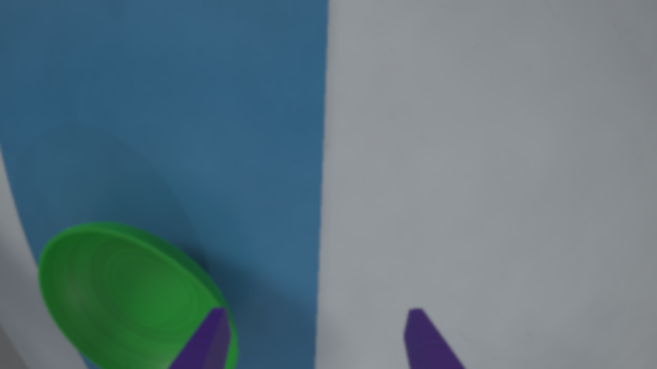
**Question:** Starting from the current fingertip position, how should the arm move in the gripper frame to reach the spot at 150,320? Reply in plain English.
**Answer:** For the jaws to reach the spot at 150,320, they need to travel 13.4 cm to the left, 9.7 cm down and 9.1 cm forward.

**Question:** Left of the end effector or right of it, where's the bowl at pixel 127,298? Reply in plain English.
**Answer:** Relative to my fingers, the bowl at pixel 127,298 is on my left.

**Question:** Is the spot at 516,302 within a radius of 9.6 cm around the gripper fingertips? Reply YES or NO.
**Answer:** NO.

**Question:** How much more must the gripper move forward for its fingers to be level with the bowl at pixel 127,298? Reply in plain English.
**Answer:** Ignoring sideways offset, the bowl at pixel 127,298 is ahead of the fingertips along the gripper's axis by 9.1 cm.

